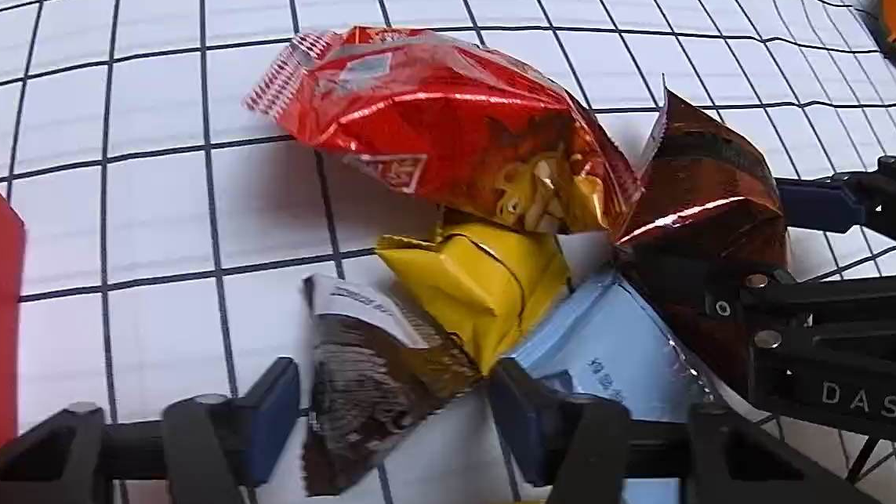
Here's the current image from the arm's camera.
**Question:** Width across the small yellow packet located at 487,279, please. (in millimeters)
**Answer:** approximately 41 millimeters

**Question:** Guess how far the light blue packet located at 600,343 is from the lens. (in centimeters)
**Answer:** approximately 16.0 centimeters

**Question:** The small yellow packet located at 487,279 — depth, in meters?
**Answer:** approximately 0.158 meters

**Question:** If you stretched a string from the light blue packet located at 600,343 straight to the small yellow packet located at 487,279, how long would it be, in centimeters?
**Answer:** approximately 3.9 centimeters

